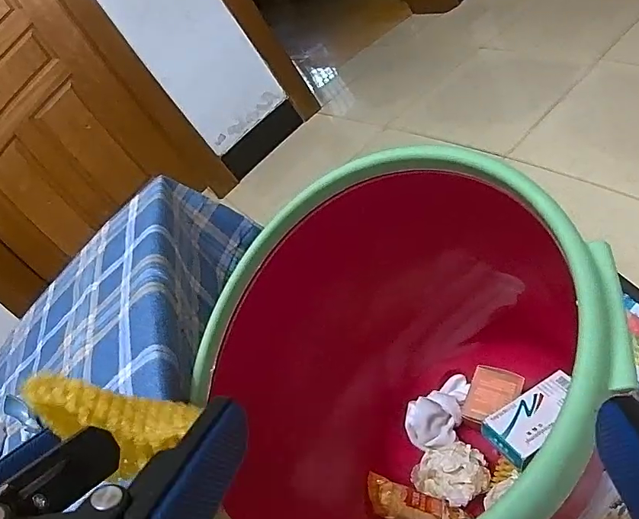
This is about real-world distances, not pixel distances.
Operator: Give an estimate of the distance between point (630, 321) and point (214, 126).
Robot: 1.58 m
Operator: Give an estimate of the distance between point (79, 62) and point (137, 72).
Robot: 0.32 m
Operator: Give an estimate of the distance between point (383, 97) and point (462, 213).
Robot: 1.46 m
Operator: Find the distance between point (630, 321) and the camera.
Robot: The depth is 0.36 m.
Operator: depth of point (125, 175)
Robot: I'd estimate 1.77 m.
Operator: depth of point (137, 72)
Robot: 1.45 m from the camera.
Operator: Depth estimate for point (214, 126), please.
Robot: I'd say 1.67 m.
Operator: Of point (79, 62) and point (462, 213), which has the smaller depth?
Robot: Point (462, 213), I think.
